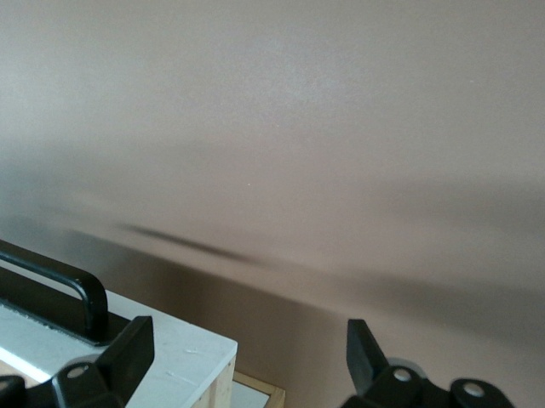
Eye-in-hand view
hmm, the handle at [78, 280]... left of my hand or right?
left
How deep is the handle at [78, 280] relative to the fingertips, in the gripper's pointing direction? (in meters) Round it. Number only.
0.04
